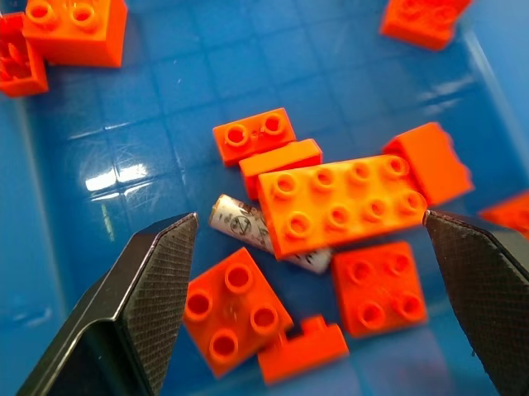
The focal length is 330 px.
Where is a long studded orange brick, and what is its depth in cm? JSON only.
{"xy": [324, 205], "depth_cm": 11.7}
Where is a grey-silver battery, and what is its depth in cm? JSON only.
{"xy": [234, 218], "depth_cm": 12.7}
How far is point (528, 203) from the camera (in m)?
0.133
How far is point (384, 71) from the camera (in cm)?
16.2
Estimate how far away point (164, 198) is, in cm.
13.7
